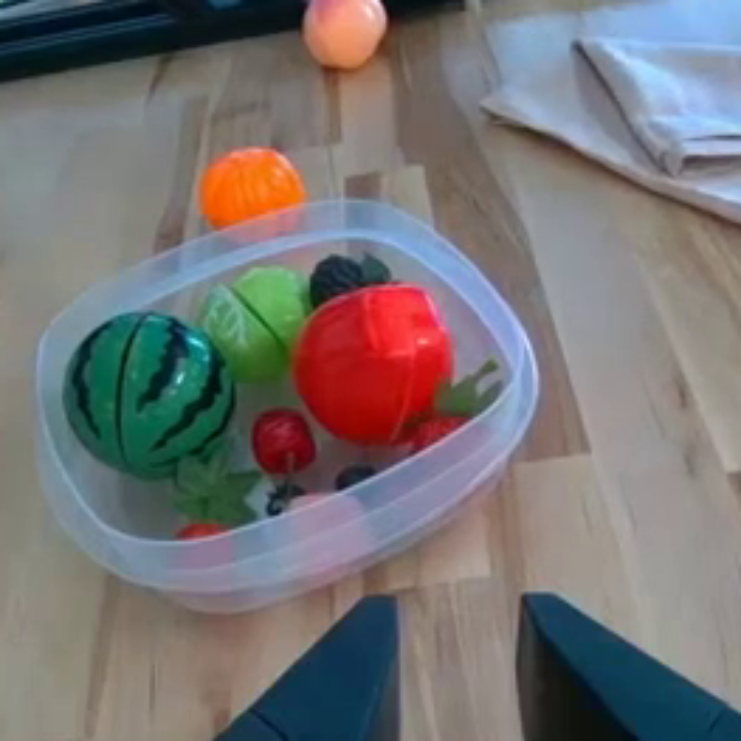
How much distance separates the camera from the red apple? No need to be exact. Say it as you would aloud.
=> Thirty centimetres
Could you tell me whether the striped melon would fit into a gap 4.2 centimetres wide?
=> Nope
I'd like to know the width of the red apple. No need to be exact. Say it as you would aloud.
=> Six centimetres
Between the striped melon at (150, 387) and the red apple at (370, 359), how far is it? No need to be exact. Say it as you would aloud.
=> Seven centimetres
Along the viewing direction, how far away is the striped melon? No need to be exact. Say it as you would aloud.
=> Thirty centimetres
